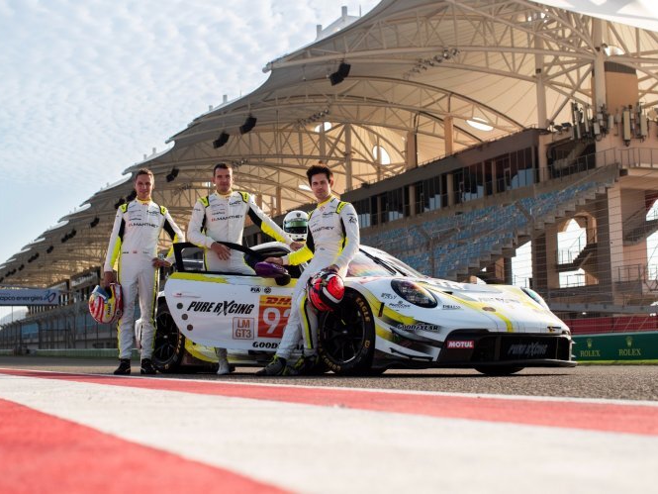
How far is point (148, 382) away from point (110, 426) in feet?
10.8

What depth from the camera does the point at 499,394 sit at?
4515mm

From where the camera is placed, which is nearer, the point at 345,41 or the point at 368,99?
the point at 345,41

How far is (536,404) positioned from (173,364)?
5.93m

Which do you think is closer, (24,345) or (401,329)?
(401,329)

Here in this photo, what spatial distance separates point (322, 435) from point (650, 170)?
1203 inches

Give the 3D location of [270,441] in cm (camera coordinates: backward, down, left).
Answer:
(-241, 50, 15)

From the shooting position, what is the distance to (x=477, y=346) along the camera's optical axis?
7063 mm

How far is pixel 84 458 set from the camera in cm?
207

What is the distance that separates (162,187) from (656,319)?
1689 inches

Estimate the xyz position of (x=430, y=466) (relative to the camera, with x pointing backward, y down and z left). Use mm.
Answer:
(-1919, 448, -208)

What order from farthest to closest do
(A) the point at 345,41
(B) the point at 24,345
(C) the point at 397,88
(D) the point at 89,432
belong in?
(B) the point at 24,345, (C) the point at 397,88, (A) the point at 345,41, (D) the point at 89,432

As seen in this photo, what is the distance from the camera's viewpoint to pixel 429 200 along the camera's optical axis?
41.8 meters

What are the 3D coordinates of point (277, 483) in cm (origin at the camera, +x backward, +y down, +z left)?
(-173, 44, 9)

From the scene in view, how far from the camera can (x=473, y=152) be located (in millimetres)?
39455

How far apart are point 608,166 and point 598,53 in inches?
213

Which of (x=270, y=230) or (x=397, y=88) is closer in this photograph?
(x=270, y=230)

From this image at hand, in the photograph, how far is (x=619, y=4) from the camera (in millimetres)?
27102

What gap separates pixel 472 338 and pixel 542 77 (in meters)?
32.1

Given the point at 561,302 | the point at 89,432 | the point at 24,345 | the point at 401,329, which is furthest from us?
the point at 24,345

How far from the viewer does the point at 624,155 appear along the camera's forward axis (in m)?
32.0

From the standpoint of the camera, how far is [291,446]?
2280 millimetres

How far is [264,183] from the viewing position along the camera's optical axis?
57440 mm
